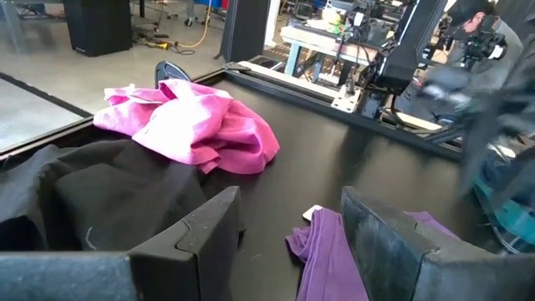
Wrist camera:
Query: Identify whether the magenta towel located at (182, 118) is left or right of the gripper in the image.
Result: left
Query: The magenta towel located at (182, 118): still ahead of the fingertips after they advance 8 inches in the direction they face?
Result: yes
